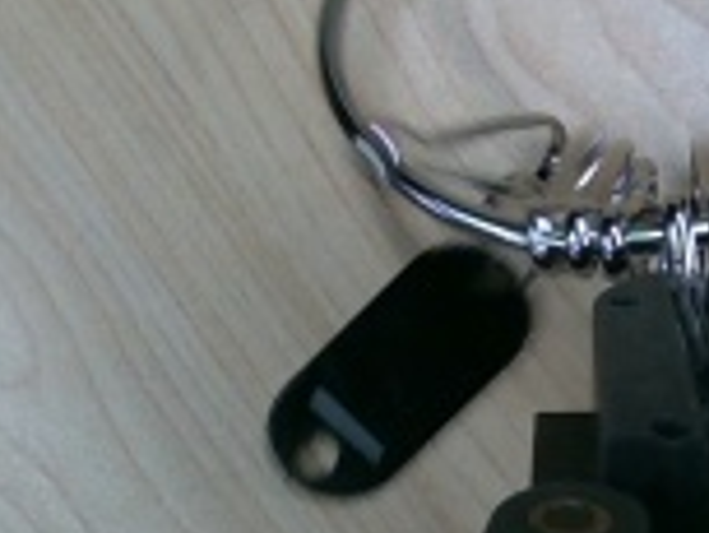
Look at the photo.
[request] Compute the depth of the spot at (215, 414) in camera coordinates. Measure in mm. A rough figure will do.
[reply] 167 mm.
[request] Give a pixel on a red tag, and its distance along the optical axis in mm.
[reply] Not in this picture.
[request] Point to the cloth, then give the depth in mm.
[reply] Not in the image.
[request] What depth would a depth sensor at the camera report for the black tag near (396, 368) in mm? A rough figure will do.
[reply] 160 mm.
